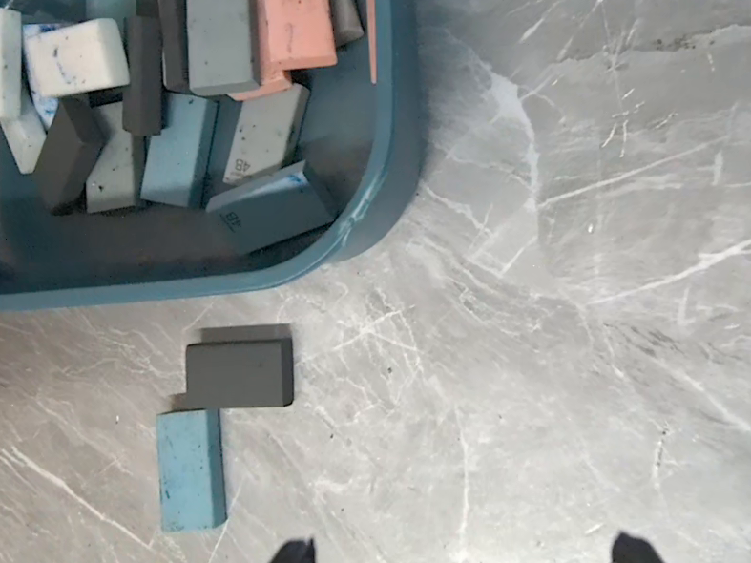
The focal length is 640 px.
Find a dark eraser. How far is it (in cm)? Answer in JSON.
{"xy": [76, 135], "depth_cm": 26.8}
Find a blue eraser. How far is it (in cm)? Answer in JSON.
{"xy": [191, 460], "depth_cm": 26.1}
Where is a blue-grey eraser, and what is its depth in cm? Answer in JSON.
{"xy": [267, 210], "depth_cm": 25.2}
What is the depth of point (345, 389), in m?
0.258
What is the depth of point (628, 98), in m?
0.242
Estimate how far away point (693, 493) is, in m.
0.223
